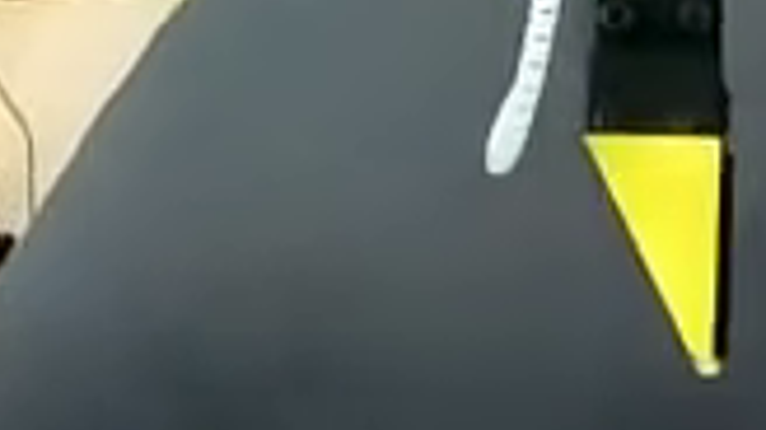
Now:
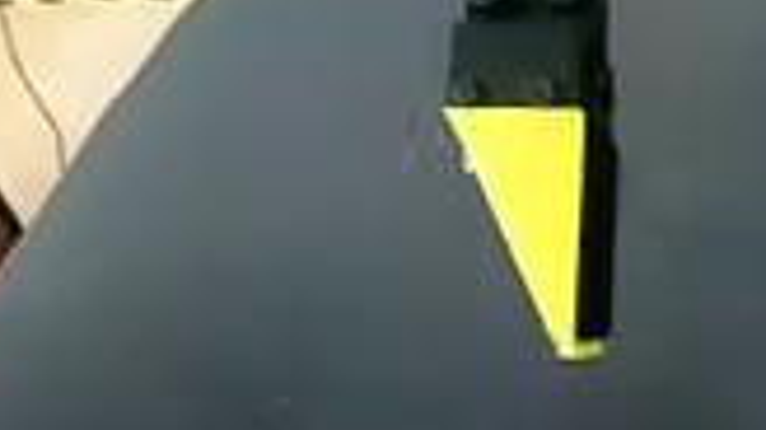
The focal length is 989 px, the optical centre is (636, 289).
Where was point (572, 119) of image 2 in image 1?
[709, 145]
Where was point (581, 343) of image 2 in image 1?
[714, 361]
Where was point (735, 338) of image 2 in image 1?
[752, 336]
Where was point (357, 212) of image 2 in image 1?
[367, 213]
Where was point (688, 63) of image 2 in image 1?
hidden
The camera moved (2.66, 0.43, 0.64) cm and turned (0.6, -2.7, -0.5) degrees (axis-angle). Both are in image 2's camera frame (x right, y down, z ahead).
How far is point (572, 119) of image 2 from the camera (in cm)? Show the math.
In image 1: (709, 145)
Lens distortion: small
With the camera's turn undone = (709, 145) rotated by (-0.6, 2.7, 0.5) degrees = (757, 156)
Parallax in x = 757 - 572 = 185 px
Pixels from centre = 757 - 636 = 121 px
Depth = (focal length · move right - pixels from centre · move ahead) / parallax = (989 · 2.66 - 121 · 0.64) / 185 = (2630.74 - 77.44) / 185 = 2553.3 / 185 = 13.8 cm
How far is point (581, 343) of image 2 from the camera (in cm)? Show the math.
In image 1: (714, 361)
Lens distortion: small
With the camera's turn undone = (714, 361) rotated by (-0.6, 2.7, 0.5) degrees = (761, 373)
Parallax in x = 761 - 581 = 180 px
Pixels from centre = 761 - 636 = 125 px
Depth = (focal length · move right - pixels from centre · move ahead) / parallax = (989 · 2.66 - 125 · 0.64) / 180 = (2630.74 - 80) / 180 = 2550.74 / 180 = 14.2 cm
